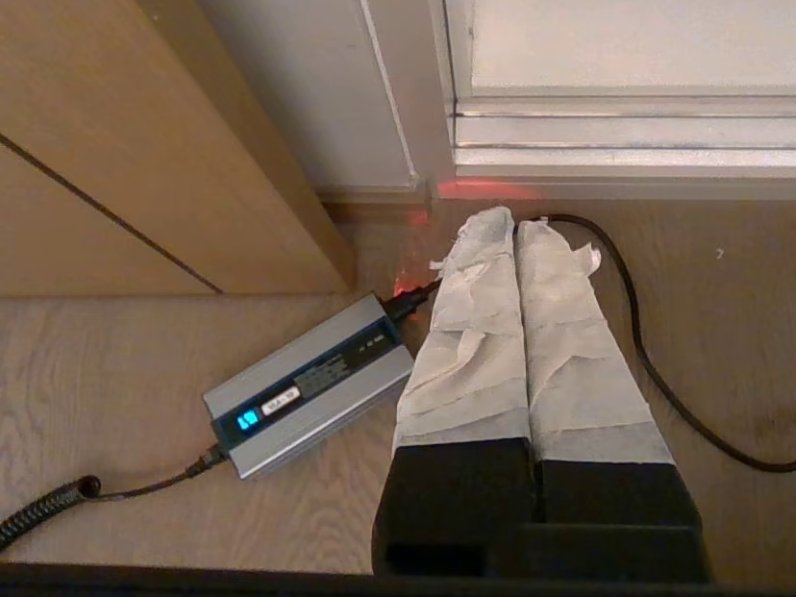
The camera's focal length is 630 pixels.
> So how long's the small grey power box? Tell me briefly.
Approximately 22.1 cm.
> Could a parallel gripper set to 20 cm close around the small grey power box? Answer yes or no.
yes
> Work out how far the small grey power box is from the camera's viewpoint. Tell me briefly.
It's roughly 67.5 cm from the lens.
